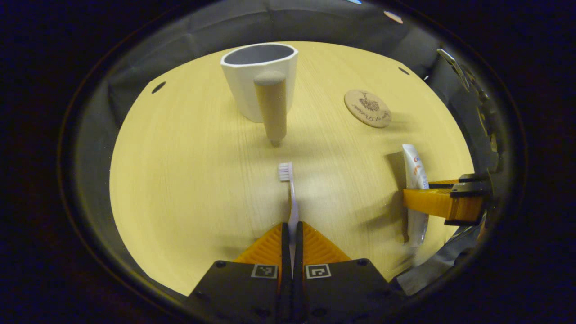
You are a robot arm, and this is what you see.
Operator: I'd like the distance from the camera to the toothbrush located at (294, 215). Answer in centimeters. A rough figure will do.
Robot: 14 centimeters
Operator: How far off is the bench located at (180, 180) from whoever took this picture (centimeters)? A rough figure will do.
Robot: 16 centimeters
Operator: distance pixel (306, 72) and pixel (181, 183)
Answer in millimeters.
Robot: 311 millimeters
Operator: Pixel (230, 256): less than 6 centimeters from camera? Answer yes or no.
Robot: no
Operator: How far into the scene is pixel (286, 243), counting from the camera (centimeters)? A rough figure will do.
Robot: 10 centimeters
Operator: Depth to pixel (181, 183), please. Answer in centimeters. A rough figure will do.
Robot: 16 centimeters
